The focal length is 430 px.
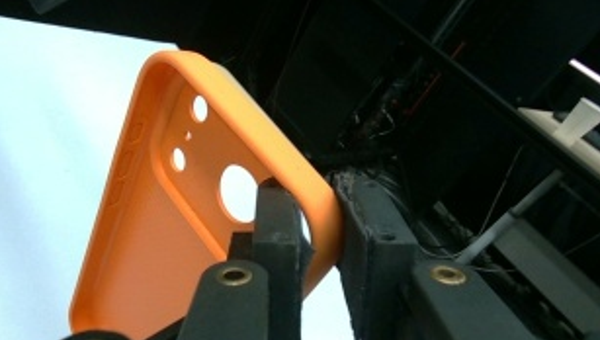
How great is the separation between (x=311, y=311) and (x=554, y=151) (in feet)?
2.68

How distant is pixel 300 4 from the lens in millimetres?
1530

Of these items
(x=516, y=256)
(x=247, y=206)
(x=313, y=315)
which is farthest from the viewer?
(x=516, y=256)

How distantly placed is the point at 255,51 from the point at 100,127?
1.24 meters

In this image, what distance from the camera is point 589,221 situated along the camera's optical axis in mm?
1586

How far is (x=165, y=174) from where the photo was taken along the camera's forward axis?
12.4 centimetres

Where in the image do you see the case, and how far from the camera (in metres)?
[161,223], 0.130 metres

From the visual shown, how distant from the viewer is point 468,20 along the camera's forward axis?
1.90 metres

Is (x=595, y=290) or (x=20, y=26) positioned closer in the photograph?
(x=20, y=26)

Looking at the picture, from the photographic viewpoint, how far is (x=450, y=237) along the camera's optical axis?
6.476 feet

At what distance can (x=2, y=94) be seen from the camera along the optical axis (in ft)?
1.23

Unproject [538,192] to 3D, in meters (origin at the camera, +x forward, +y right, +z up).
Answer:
(1.451, 0.796, -0.077)

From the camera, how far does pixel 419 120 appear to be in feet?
6.67

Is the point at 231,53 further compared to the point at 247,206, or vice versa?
the point at 231,53

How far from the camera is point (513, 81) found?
1540mm

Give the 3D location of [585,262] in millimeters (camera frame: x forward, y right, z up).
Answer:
(1597, 1052, -345)

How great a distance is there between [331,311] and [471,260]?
1.45 m

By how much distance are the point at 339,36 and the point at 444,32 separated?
64.2 cm
